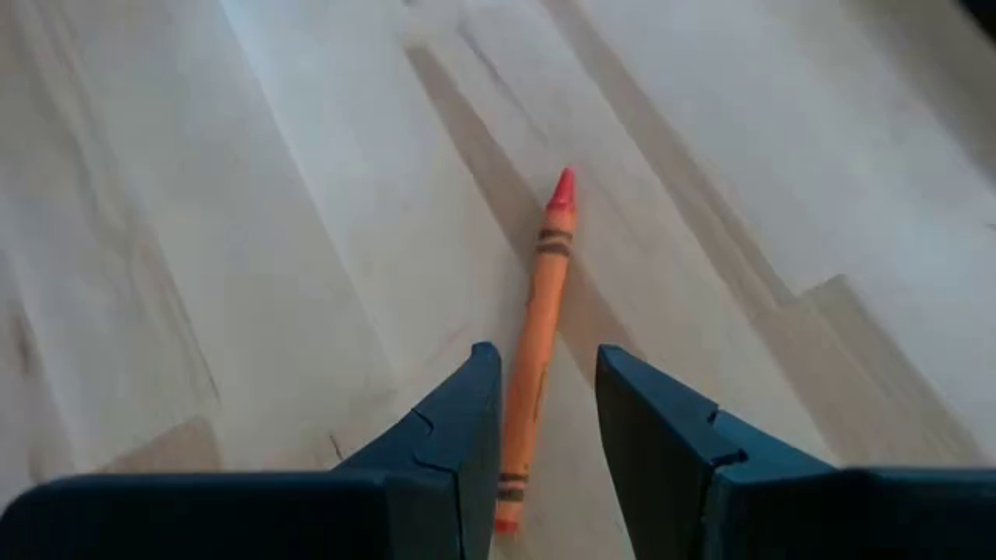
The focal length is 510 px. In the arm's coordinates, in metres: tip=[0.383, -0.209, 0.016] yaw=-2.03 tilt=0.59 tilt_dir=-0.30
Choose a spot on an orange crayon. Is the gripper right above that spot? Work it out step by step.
Orange crayon: at (536, 336)
Where the gripper would land: (557, 370)
Offset right in the image: about -0.005 m
Offset up in the image: about 0.008 m
Image right, in the arm's axes = (cos(yaw), sin(yaw)) = (cos(-2.03), sin(-2.03)) = (-0.443, -0.896)
Image up, in the arm's axes = (-sin(yaw), cos(yaw)) = (0.896, -0.443)
Move = offset right * image right + offset up * image up = -0.005 * (-0.443, -0.896) + 0.008 * (0.896, -0.443) = (0.009, 0.001) m
Goal = tip + move = (0.383, -0.209) + (0.009, 0.001) = (0.392, -0.208) m
Distance to move = sqrt(0.009^2 + 0.001^2) = 0.009 m
Lined up (within 0.02 m)? 0.009 < 0.02, so yes
